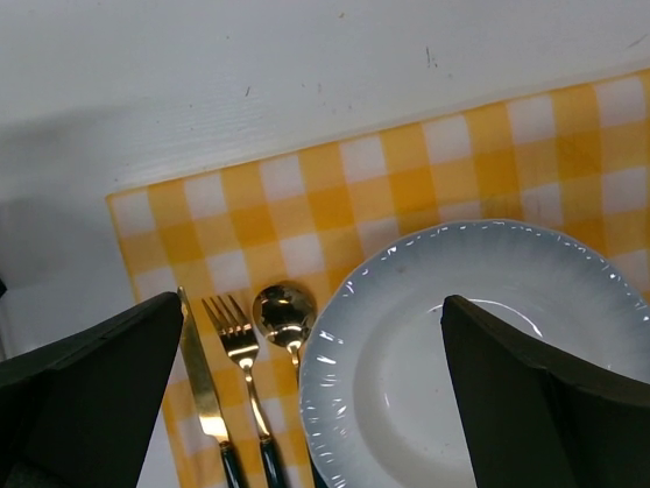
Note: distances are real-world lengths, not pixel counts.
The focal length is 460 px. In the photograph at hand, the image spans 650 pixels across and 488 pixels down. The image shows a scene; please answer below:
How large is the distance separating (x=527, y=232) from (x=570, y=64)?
11.2 centimetres

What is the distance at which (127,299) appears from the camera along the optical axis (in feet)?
1.04

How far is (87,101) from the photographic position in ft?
1.00

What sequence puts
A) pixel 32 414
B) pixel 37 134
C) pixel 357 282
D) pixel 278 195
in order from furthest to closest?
pixel 37 134 → pixel 278 195 → pixel 357 282 → pixel 32 414

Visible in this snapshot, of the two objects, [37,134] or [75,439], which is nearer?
[75,439]

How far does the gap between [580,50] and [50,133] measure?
346mm

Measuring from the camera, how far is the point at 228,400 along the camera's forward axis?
1.024 ft

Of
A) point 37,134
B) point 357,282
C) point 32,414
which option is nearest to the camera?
point 32,414

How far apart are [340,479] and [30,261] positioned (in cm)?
25.9

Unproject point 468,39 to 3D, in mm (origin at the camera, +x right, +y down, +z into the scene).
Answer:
(88, -126, 278)

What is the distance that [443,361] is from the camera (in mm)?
290

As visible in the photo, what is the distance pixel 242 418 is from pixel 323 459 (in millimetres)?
69

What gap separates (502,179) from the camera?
0.884ft

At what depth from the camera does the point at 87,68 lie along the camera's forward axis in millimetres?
304

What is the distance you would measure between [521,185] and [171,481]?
31.3cm

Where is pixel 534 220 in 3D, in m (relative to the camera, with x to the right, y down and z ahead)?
(0.126, -0.014, 0.273)

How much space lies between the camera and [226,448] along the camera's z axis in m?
0.31

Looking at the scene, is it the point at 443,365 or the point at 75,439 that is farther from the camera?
the point at 443,365

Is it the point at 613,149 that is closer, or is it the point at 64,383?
the point at 64,383

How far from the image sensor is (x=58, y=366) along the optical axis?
0.288ft

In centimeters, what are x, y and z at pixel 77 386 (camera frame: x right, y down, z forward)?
(-5.0, 2.9, 9.2)

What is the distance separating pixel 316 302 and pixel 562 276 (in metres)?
0.15

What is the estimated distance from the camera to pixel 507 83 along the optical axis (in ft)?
0.91
